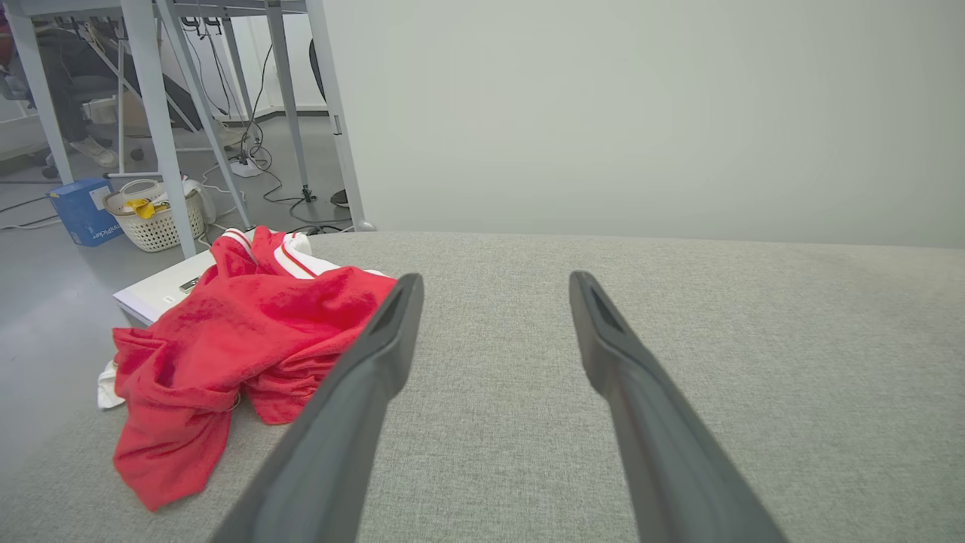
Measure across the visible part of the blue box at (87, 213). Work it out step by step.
Actual span: about 19.5 cm
Edge pixels: (76, 182), (98, 244)
Apparent span = sqrt((98 - 76)^2 + (244 - 182)^2) = 66 px
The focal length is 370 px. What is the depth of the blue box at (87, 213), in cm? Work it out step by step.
Depth = focal length * actual span / apparent span = 370 * 19.5 / 66 = 109.3 cm
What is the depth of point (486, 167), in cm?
62.1
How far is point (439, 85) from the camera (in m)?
0.563
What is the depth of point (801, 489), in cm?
18.5
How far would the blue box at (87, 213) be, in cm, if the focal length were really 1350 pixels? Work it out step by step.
Depth = focal length * actual span / apparent span = 1350 * 19.5 / 66 = 398.9 cm
